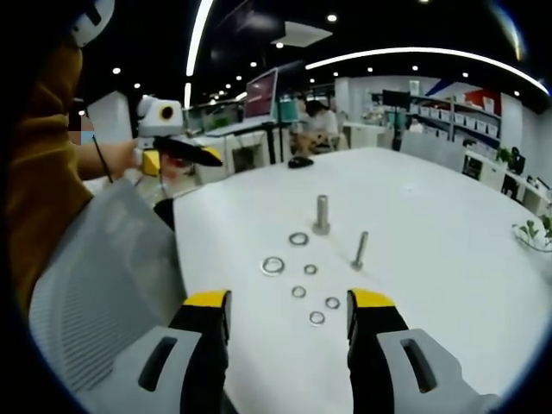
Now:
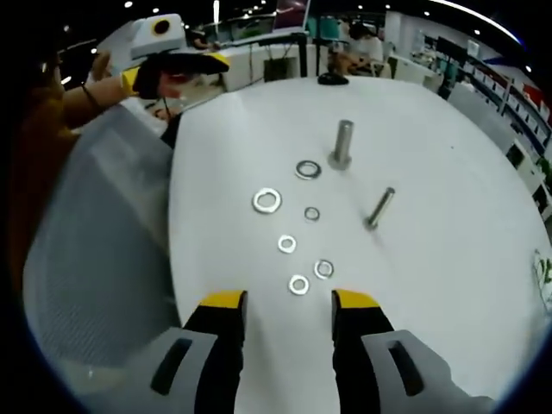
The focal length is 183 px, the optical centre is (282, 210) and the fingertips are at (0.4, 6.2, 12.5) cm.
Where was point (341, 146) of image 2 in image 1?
[322, 215]
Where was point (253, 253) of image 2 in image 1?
[271, 303]
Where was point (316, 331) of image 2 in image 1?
[332, 351]
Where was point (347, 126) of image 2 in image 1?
[323, 199]
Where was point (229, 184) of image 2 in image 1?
[236, 257]
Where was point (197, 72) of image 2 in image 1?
[193, 161]
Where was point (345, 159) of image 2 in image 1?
[326, 225]
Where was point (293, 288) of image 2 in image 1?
[311, 322]
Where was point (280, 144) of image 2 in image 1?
[270, 223]
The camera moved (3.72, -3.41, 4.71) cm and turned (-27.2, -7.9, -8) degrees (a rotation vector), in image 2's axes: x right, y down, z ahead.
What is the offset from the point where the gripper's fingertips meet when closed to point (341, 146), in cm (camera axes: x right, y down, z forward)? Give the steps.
Same point in image 1: (322, 215)
Lens distortion: too large to triangulate
Estimated depth ~ 21.1 cm
Right of the camera ~ 7.5 cm
Down from the camera ~ -8.1 cm
From the fingertips = (right, down, depth) - fingertips = (7.5, -8.1, 21.1) - (0.4, 6.2, 12.5) = (7.1, -14.3, 8.6) cm
Between the fingers? no
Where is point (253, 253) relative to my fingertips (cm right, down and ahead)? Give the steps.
Same point in image 1: (271, 303)
Lens distortion: too large to triangulate
Estimated depth ~ 17.9 cm
Right of the camera = (x - centre x) * depth / focal length = (253 - 282) * 17.9 / 183 = -2.8 cm
Down from the camera = (y - centre y) * depth / focal length = (253 - 210) * 17.9 / 183 = 4.2 cm
From the fingertips = (right, down, depth) - fingertips = (-2.8, 4.2, 17.9) - (0.4, 6.2, 12.5) = (-3.2, -2.0, 5.4) cm
Between the fingers? no
